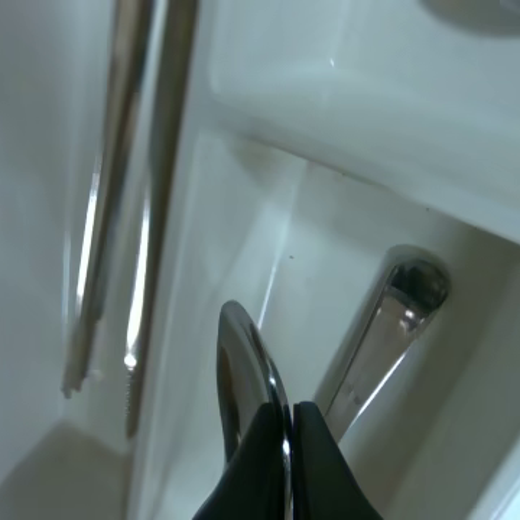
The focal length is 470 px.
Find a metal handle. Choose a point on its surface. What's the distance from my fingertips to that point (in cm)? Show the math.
Where the fingertips would meet: at (288, 427), depth ≈ 9.5 cm
Metal handle: at (409, 295), depth ≈ 15.4 cm
Forward = object depth - fingertip depth = 15.4 - 9.5 = 5.9 cm
Right of the fingertips ≈ 3.9 cm
Down from the fingertips ≈ -2.3 cm
Total distance = sqrt(forward^2 + right^2 + down^2) = sqrt(5.9^2 + 3.9^2 + (-2.3)^2) = 7.4 cm
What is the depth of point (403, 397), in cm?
16.8
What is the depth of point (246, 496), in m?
0.06
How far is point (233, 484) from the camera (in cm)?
6.2
